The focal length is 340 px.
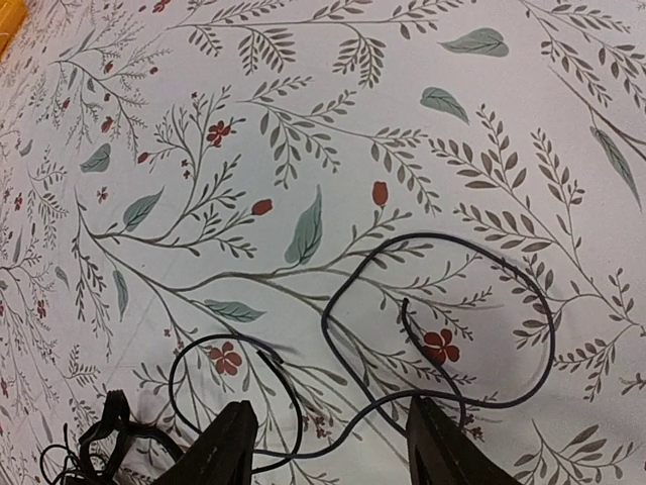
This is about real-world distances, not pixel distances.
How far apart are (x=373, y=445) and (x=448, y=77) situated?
0.513 feet

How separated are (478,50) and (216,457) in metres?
0.178

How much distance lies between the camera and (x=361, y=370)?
0.412 feet

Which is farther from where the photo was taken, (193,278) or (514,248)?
(193,278)

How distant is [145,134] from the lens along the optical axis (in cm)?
17.2

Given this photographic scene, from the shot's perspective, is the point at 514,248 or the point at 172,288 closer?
the point at 514,248

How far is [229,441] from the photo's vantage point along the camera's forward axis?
7.5cm

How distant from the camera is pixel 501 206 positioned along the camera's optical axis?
12.0 cm

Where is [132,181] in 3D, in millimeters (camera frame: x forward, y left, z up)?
(170, 107, 33)

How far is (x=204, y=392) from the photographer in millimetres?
142

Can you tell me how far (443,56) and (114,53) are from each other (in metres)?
0.228

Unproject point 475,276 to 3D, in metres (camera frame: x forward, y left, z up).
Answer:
(0.119, -0.056, -0.013)

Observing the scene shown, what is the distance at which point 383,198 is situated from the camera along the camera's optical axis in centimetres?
13.2

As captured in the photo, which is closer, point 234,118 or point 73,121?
point 234,118

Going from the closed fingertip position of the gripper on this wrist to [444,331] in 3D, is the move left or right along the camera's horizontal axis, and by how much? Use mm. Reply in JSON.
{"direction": "right", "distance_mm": 43}

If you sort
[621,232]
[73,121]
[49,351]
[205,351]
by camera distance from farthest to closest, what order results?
1. [73,121]
2. [49,351]
3. [205,351]
4. [621,232]

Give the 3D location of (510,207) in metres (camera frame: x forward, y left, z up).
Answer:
(0.119, -0.071, 0.012)

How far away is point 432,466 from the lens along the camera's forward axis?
0.073 m

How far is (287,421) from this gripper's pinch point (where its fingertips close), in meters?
0.047

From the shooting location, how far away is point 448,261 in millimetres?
123

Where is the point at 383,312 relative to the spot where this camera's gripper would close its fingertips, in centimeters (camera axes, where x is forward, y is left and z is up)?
(3.3, -2.1, 2.5)

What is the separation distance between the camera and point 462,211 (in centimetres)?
12.4

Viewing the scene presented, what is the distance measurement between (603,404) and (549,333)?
43 mm

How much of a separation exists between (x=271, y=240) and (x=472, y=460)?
11.0 centimetres

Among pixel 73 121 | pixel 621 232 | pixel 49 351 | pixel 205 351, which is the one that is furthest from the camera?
pixel 73 121

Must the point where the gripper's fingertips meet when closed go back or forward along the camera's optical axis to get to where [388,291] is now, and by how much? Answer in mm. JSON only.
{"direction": "forward", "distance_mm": 34}

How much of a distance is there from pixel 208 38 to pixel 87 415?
243mm
